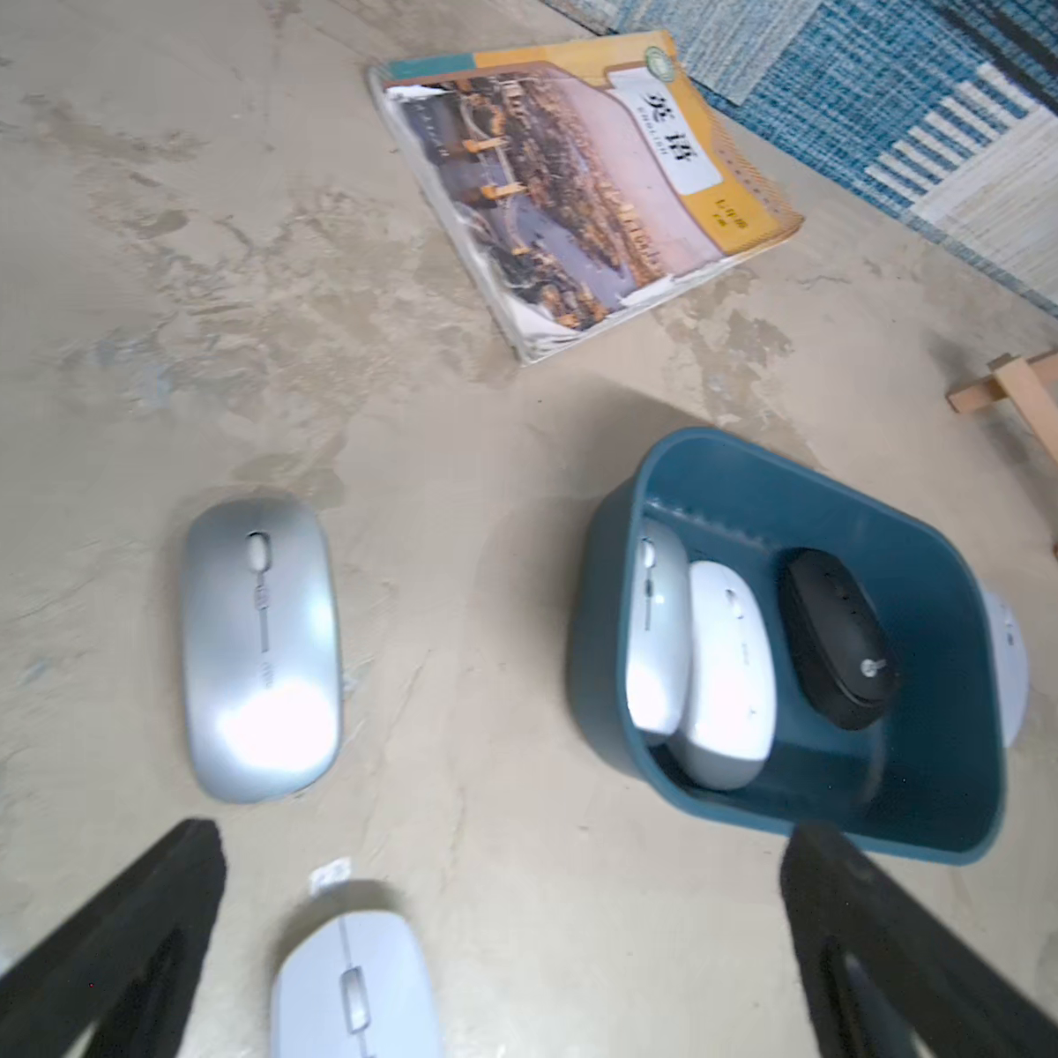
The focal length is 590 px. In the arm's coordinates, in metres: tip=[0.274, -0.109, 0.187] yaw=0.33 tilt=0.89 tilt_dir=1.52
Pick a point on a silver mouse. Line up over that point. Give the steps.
Silver mouse: at (258, 622)
Spot straight below the gripper: (336, 780)
Error right in the picture ~ -0.038 m
Error up in the picture ~ 0.054 m
Picture right, in the arm's axes = (cos(yaw), sin(yaw)) = (cos(0.33), sin(0.33)) = (0.946, 0.324)
Picture up, in the arm's axes = (-sin(yaw), cos(yaw)) = (-0.324, 0.946)
Move = error right * picture right + error up * picture up = -0.038 * (0.946, 0.324) + 0.054 * (-0.324, 0.946) = (-0.053, 0.039) m
Target = tip + move = (0.274, -0.109) + (-0.053, 0.039) = (0.221, -0.070) m
Length of the move = sqrt((-0.053)**2 + 0.039**2) = 0.066 m
Lined up before moving (within 0.02 m)? 0.066 >= 0.02, so no
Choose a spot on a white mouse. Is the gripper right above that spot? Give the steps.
White mouse: at (723, 740)
Spot straight below the gripper: (336, 780)
Error right in the picture ~ 0.172 m
Error up in the picture ~ 0.014 m
Picture right, in the arm's axes = (cos(yaw), sin(yaw)) = (cos(0.33), sin(0.33)) = (0.946, 0.324)
Picture up, in the arm's axes = (-sin(yaw), cos(yaw)) = (-0.324, 0.946)
Move = error right * picture right + error up * picture up = 0.172 * (0.946, 0.324) + 0.014 * (-0.324, 0.946) = (0.158, 0.069) m
Target = tip + move = (0.274, -0.109) + (0.158, 0.069) = (0.432, -0.040) m
Length of the move = sqrt(0.158**2 + 0.069**2) = 0.172 m
Lined up (within 0.02 m)? 0.172 >= 0.02, so no
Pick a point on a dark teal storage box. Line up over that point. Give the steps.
Dark teal storage box: at (905, 780)
Spot straight below the gripper: (336, 780)
Error right in the picture ~ 0.327 m
Error up in the picture ~ -0.008 m
Picture right, in the arm's axes = (cos(yaw), sin(yaw)) = (cos(0.33), sin(0.33)) = (0.946, 0.324)
Picture up, in the arm's axes = (-sin(yaw), cos(yaw)) = (-0.324, 0.946)
Move = error right * picture right + error up * picture up = 0.327 * (0.946, 0.324) + (-0.008) * (-0.324, 0.946) = (0.312, 0.098) m
Target = tip + move = (0.274, -0.109) + (0.312, 0.098) = (0.586, -0.011) m
Length of the move = sqrt(0.312**2 + 0.098**2) = 0.327 m
Lined up before moving (within 0.02 m)? 0.327 >= 0.02, so no
